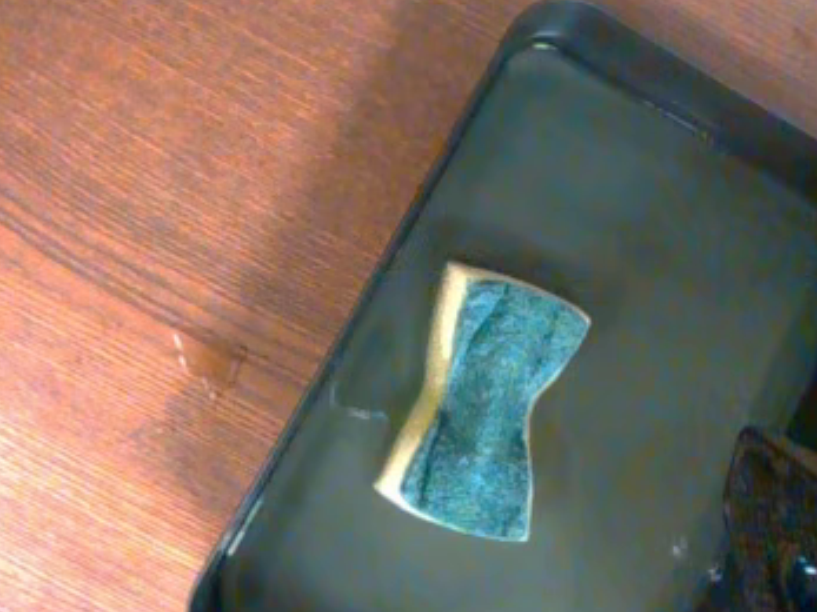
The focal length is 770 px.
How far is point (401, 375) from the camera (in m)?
0.300
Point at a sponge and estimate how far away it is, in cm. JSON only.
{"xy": [507, 330], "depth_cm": 27.8}
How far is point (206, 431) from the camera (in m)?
0.297
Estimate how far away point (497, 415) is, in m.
0.275
